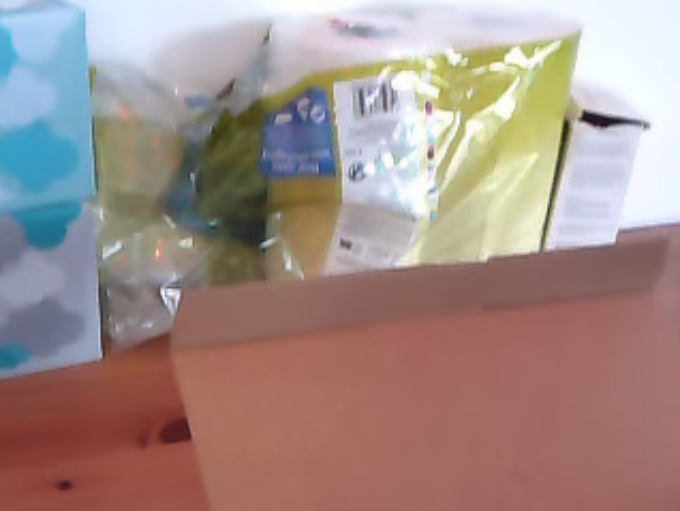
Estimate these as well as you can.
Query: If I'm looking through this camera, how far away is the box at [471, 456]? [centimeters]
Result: 38.3 cm.
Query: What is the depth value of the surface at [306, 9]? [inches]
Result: 29.7 in.
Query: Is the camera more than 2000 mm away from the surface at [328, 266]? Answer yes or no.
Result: No.
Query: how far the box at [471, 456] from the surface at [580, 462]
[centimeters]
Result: 4.6 cm.
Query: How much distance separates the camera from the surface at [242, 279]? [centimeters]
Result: 72.1 cm.
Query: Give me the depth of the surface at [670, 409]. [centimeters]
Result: 42.4 cm.
